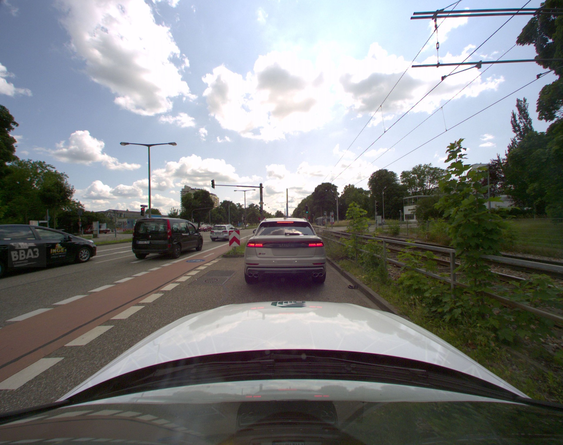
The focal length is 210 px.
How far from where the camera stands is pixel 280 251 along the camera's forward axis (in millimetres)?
4680

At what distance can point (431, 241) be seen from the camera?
14062mm

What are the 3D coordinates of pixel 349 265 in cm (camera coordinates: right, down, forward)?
(202, 137, 663)

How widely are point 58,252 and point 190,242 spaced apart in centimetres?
441

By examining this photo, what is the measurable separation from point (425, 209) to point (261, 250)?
25091 millimetres

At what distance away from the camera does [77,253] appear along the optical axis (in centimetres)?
823

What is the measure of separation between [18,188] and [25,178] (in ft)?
8.03

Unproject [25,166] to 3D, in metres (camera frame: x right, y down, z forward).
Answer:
(-56.39, -11.68, 45.76)

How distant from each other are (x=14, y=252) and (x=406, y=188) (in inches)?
3029

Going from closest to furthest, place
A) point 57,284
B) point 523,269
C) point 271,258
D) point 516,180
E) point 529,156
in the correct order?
point 271,258 < point 57,284 < point 523,269 < point 529,156 < point 516,180

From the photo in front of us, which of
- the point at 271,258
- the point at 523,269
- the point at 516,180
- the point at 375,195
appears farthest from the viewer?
the point at 375,195

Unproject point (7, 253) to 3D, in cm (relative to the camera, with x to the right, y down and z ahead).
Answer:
(-807, 91, 611)

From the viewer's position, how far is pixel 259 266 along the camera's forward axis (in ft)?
15.1

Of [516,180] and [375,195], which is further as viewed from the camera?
[375,195]

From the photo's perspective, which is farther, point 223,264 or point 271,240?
point 223,264

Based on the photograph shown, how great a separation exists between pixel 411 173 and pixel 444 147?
258 ft

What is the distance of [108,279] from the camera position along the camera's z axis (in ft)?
19.4

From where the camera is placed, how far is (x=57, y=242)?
751cm

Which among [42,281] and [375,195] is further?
[375,195]

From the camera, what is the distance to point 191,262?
27.0 ft

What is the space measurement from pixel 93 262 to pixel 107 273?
3.03 metres

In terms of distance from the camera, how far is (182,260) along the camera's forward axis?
858 cm

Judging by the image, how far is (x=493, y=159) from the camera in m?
22.4
